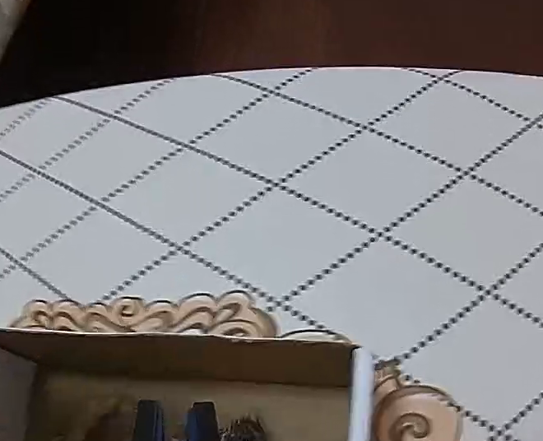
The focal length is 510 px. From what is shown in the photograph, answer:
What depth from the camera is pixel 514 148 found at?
0.870 feet

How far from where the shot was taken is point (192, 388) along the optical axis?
0.744 ft

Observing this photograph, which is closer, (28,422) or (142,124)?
(28,422)

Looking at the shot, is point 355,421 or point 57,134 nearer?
point 355,421

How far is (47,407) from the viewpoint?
233 millimetres

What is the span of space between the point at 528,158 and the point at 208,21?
880 millimetres

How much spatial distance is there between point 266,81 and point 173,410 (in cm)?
20.2

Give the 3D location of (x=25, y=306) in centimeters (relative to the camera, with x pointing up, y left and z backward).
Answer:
(-4.8, 14.1, -26.6)

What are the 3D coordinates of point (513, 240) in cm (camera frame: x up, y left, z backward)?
(-0.7, -12.6, -24.2)

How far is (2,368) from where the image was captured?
21.8 centimetres

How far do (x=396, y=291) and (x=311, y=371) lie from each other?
66 millimetres

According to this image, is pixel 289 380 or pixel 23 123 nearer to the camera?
pixel 289 380

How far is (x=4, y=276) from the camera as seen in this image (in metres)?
0.278

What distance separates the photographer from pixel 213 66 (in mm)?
950

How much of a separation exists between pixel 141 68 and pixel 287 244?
831mm

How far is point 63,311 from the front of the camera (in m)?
0.260

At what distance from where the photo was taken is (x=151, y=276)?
10.31 inches

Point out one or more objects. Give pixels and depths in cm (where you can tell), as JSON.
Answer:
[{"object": "cardboard box", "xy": [177, 366]}, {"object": "checked tabletop", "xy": [341, 188], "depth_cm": 26.9}]
